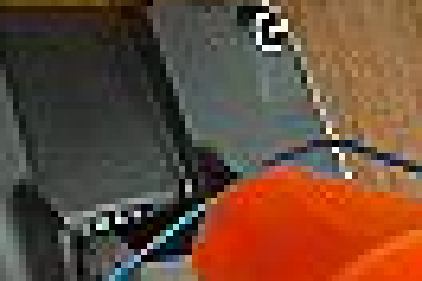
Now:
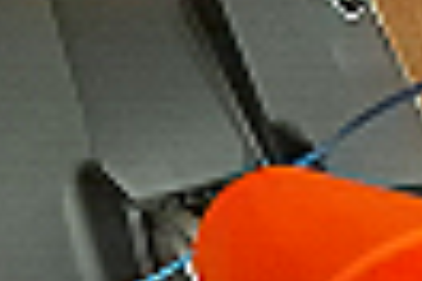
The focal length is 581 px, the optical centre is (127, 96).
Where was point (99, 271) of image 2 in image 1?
out of view
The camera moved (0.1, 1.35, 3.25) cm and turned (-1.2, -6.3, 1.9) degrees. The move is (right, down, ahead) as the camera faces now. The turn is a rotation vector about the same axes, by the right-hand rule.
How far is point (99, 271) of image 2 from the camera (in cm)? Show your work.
Same point in image 1: out of view, so can't triangulate
Depth ≈ 44.8 cm
